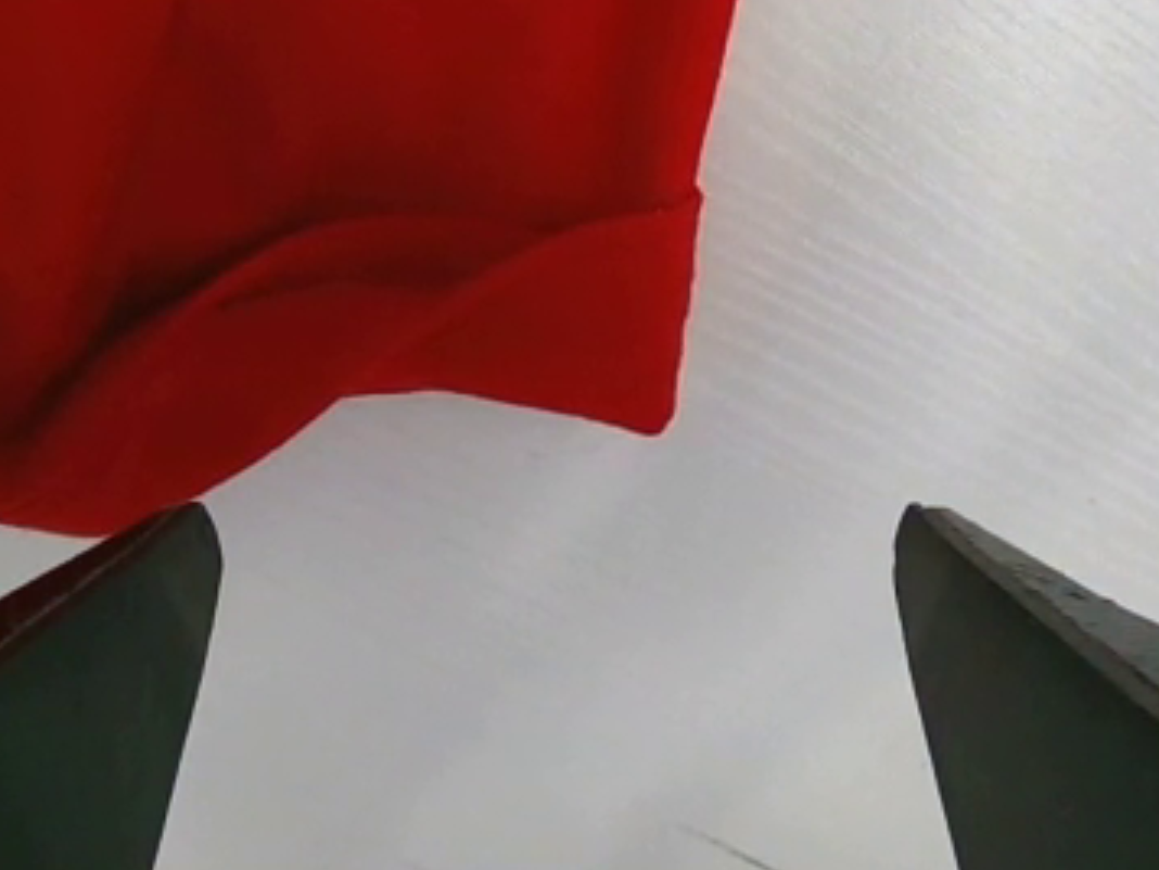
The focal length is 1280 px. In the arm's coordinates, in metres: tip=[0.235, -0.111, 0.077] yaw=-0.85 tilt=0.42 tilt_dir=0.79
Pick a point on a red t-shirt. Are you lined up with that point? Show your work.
Red t-shirt: at (105, 27)
Spot straight below the gripper: (568, 330)
Offset right in the image ≈ -0.063 m
Offset up in the image ≈ 0.048 m
Image right, in the arm's axes = (cos(yaw), sin(yaw)) = (cos(-0.85), sin(-0.85)) = (0.660, -0.751)
Image up, in the arm's axes = (-sin(yaw), cos(yaw)) = (0.751, 0.660)
Move = offset right × image right + offset up × image up = -0.063 × (0.660, -0.751) + 0.048 × (0.751, 0.660) = (-0.006, 0.079) m
Goal = tip + move = (0.235, -0.111) + (-0.006, 0.079) = (0.229, -0.032) m
Distance to move = √((-0.006)² + 0.079²) = 0.079 m
Lined up (within 0.02 m)? 0.079 ≥ 0.02, so no
